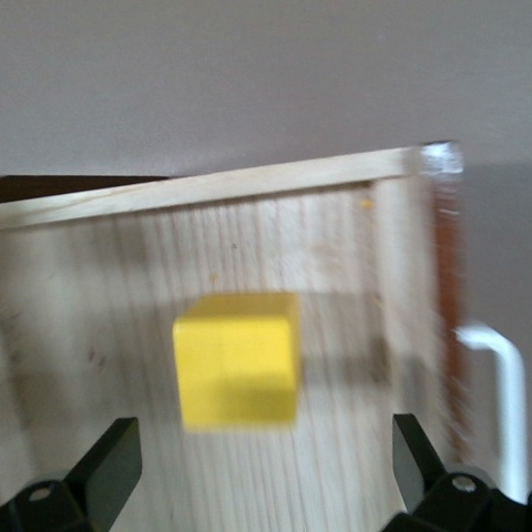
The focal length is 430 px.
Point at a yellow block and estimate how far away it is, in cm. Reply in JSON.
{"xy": [238, 359], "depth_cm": 16.9}
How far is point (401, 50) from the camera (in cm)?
28.9
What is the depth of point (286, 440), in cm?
22.6
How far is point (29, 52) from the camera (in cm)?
33.2
